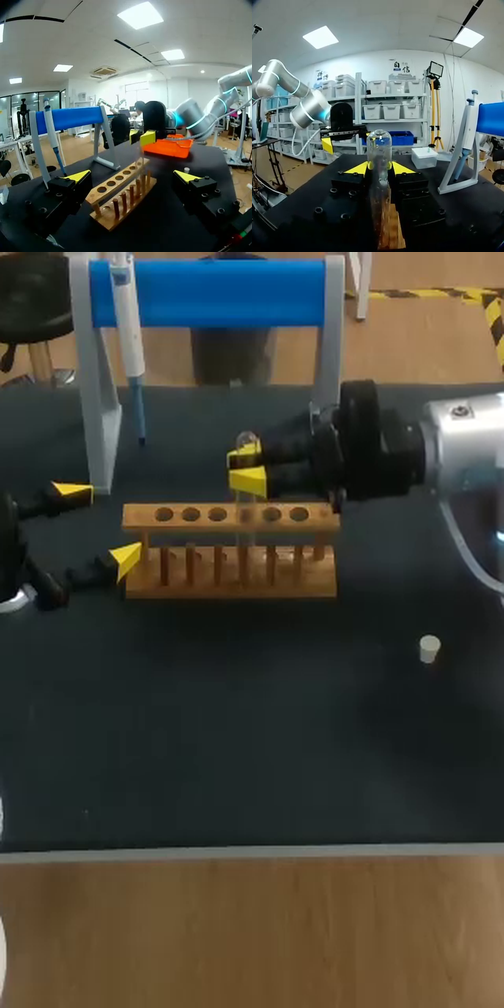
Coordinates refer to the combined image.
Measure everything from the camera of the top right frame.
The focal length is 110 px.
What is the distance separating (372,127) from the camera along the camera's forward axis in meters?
2.374

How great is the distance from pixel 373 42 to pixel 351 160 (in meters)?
2.422

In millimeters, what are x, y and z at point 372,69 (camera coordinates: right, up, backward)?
(-132, 1292, -2283)

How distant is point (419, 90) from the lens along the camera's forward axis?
1.680 m

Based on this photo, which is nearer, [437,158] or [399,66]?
[437,158]

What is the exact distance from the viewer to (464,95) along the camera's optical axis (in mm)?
2033

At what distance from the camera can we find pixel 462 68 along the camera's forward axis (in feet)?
6.491

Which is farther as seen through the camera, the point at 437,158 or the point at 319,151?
the point at 319,151

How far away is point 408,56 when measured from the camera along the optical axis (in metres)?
2.154

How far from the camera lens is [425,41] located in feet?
5.665

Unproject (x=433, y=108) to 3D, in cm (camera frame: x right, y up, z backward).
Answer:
(86.4, 26.8, -154.6)

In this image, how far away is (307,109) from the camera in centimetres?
36.5

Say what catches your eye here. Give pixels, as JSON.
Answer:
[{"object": "wooden rack", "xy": [388, 233]}, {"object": "clear glass test tube", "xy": [379, 151]}]

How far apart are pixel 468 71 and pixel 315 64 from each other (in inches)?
169.47

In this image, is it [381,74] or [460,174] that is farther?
[381,74]

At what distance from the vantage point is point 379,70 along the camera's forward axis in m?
2.264

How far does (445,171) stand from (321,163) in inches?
96.08

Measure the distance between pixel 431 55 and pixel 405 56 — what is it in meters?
0.692
